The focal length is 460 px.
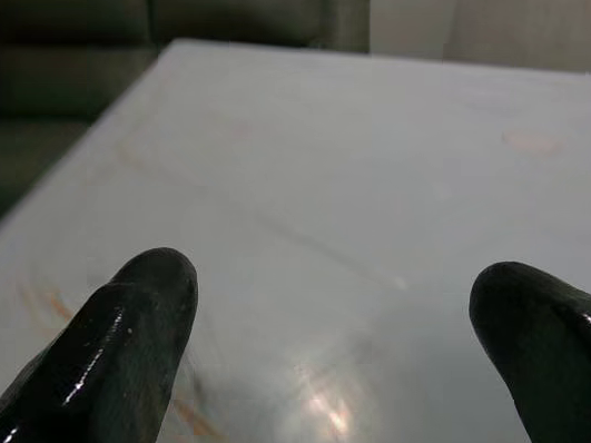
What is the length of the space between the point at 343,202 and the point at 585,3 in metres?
1.018

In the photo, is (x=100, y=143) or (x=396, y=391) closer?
(x=396, y=391)

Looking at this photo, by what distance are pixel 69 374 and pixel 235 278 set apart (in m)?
0.155

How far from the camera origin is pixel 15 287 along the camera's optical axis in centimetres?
19.8

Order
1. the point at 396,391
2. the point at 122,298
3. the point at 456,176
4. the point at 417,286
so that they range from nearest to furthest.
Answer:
1. the point at 122,298
2. the point at 396,391
3. the point at 417,286
4. the point at 456,176

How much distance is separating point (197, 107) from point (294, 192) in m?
0.200

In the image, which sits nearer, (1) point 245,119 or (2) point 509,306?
(2) point 509,306

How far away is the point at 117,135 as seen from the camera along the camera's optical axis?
1.208 feet

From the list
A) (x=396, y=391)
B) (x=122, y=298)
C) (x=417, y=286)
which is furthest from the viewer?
(x=417, y=286)

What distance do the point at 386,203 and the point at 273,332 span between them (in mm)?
141

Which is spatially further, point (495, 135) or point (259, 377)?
point (495, 135)

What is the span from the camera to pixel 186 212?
0.876 feet

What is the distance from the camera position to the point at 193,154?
34.4 cm

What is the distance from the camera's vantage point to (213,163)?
33.2 centimetres

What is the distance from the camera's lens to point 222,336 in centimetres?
18.1

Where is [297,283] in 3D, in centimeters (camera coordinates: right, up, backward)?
(0.1, -2.9, -21.5)

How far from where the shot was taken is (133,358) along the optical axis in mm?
68

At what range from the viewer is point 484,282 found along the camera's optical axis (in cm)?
9.7

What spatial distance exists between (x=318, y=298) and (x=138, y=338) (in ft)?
0.464

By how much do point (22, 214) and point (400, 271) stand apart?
0.208 m

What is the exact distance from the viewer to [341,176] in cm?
32.7

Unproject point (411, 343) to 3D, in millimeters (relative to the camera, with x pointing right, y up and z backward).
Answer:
(48, -50, -184)

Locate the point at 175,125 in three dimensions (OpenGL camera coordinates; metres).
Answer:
(-0.104, 0.084, -0.399)
